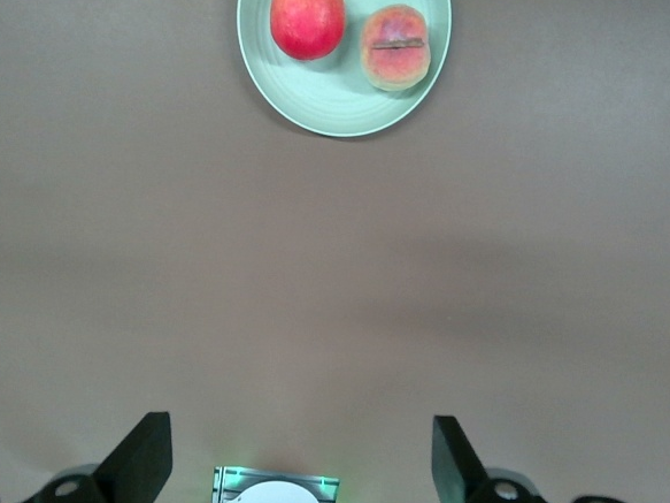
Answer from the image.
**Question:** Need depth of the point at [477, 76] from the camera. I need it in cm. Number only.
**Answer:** 51.4

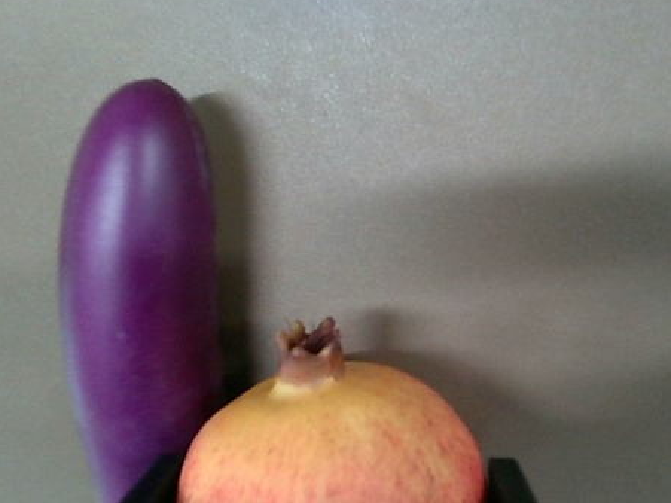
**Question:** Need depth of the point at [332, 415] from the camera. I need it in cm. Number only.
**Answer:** 12.4

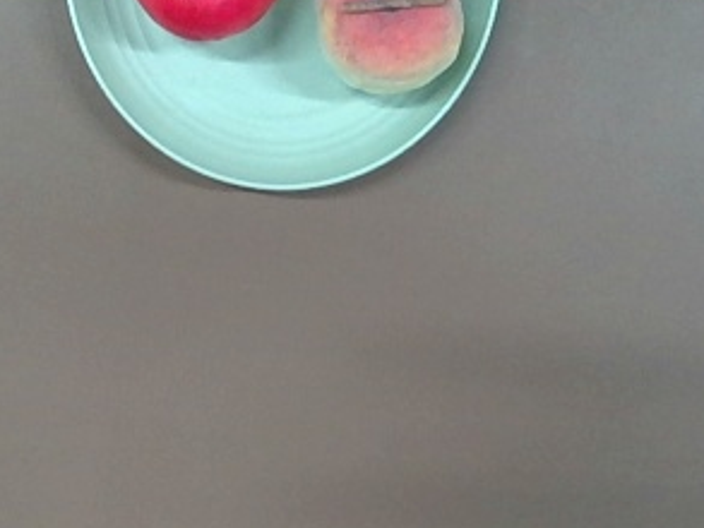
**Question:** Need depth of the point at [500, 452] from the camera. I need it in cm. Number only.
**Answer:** 58.4

